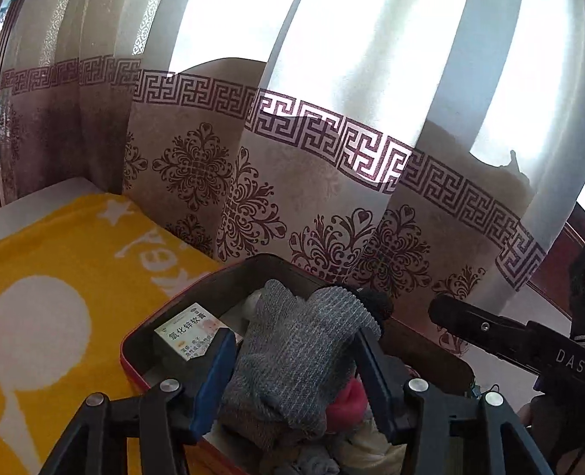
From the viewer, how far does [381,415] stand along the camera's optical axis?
0.216 feet

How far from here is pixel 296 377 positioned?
0.329ft

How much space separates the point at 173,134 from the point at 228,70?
0.123 m

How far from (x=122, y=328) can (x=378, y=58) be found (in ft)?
1.094

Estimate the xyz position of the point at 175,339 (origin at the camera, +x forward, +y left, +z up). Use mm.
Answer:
(159, 80, -68)

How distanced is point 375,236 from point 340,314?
0.801 ft

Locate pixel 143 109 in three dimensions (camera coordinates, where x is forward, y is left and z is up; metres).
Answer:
(0.303, 0.206, 0.185)

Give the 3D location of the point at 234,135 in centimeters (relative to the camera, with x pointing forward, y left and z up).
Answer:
(35.6, 8.1, 14.7)

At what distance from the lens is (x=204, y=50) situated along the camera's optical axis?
0.950 feet

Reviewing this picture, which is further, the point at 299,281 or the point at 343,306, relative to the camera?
the point at 299,281

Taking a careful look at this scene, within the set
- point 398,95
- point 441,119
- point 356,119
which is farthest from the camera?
point 441,119

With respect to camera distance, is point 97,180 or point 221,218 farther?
point 97,180

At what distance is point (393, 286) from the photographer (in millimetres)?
350

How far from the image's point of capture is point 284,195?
290 millimetres

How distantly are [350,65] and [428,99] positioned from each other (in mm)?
78

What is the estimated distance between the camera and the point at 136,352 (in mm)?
147

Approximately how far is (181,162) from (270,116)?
199 mm

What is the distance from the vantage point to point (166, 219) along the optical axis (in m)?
0.425

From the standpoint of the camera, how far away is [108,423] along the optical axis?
1.96 inches

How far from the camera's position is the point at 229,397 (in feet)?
0.341

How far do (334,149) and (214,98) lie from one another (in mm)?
212

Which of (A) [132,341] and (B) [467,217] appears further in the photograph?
(B) [467,217]

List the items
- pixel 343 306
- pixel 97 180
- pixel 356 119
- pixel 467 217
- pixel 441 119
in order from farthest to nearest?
1. pixel 97 180
2. pixel 467 217
3. pixel 441 119
4. pixel 356 119
5. pixel 343 306
